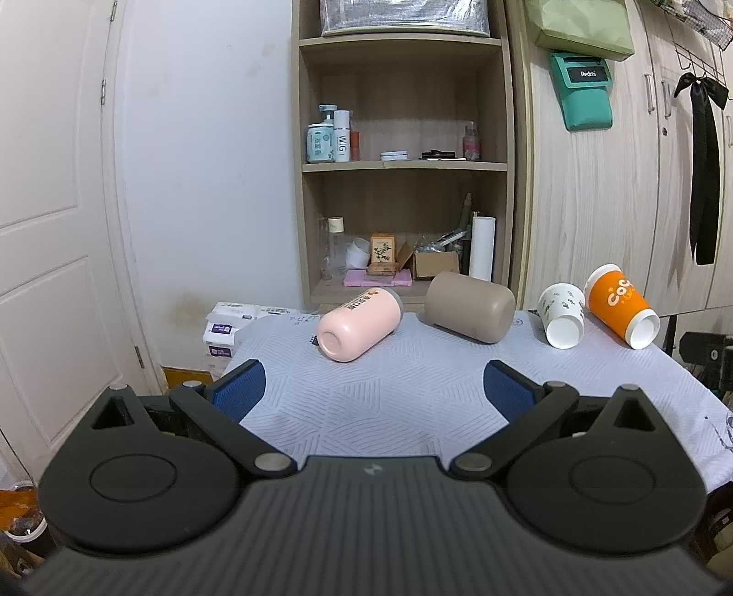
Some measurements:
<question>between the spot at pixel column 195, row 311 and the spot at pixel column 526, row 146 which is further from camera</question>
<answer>spot at pixel column 195, row 311</answer>
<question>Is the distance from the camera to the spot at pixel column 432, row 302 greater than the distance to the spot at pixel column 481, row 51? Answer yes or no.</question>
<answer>No.</answer>
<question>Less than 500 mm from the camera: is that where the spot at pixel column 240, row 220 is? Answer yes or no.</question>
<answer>No.</answer>
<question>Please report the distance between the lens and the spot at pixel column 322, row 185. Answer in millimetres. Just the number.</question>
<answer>933</answer>
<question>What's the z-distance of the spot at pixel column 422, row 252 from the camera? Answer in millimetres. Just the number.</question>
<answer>919</answer>
